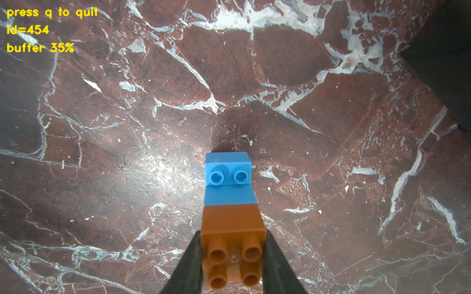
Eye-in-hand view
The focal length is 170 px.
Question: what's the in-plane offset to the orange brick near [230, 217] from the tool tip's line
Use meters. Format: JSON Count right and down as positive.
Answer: {"right_m": -0.001, "down_m": -0.019}

